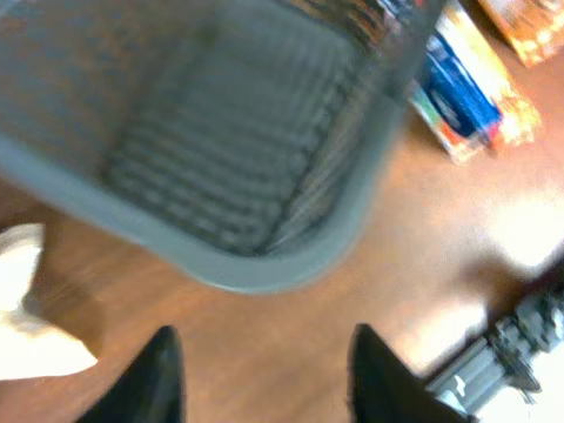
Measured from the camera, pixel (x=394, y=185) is 53.4 cm away.
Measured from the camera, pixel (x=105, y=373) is 43.7 cm away.
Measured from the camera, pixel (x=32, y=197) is 48.1 cm away.
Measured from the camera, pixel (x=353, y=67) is 55.4 cm away.
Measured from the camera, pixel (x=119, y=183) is 47.0 cm away.
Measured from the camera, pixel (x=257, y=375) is 45.2 cm away.
